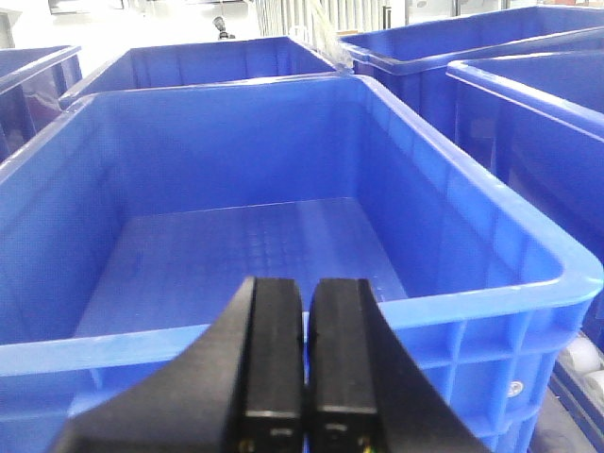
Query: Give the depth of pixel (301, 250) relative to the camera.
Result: 19.9 in
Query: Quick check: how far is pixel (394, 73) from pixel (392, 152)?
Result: 8.8 in
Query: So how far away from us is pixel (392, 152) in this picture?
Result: 17.0 in
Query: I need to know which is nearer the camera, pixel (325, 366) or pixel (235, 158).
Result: Pixel (325, 366)
